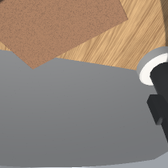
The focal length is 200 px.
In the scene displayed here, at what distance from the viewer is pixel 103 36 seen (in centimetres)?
29.8

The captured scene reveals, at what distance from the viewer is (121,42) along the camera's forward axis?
31.6 centimetres

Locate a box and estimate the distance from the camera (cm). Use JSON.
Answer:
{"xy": [52, 2], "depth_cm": 15.4}

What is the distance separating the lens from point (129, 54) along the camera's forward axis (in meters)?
0.342

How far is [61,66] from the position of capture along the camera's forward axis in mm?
1674

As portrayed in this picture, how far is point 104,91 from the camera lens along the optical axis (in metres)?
2.086

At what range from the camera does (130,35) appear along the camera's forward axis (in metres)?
0.307

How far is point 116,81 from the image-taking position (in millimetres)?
1978

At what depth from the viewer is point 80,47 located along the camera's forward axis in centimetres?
30.8
